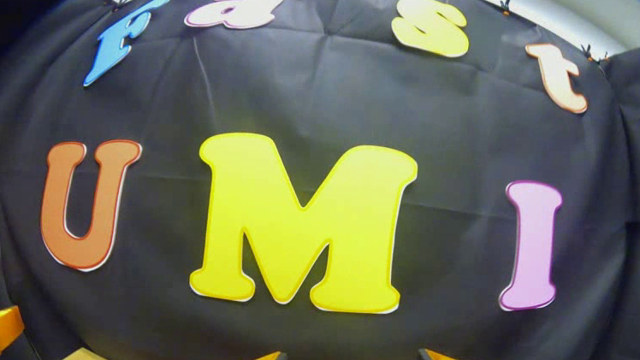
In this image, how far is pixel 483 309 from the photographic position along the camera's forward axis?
1.207ft

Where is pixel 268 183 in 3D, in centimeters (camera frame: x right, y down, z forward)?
(-7.6, 0.4, 40.3)

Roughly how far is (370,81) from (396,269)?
1.145ft

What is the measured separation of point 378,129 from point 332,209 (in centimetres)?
15.8

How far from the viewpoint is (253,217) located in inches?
15.62

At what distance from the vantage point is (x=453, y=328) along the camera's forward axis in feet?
1.21

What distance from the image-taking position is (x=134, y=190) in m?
0.41

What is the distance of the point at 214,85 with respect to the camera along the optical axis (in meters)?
0.43

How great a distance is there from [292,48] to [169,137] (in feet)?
0.88

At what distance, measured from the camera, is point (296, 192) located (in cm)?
40.1

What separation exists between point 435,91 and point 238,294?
1.664ft

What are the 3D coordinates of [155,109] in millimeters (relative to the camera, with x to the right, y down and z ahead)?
(-304, -165, 431)

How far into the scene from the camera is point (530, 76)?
0.43 metres

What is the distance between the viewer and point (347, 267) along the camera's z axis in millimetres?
386

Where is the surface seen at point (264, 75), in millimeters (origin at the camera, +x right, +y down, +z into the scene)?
(-96, -204, 431)

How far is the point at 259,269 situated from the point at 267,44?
44.0 centimetres

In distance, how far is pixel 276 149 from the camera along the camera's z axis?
412 millimetres

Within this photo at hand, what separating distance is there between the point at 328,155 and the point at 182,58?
37.8 centimetres
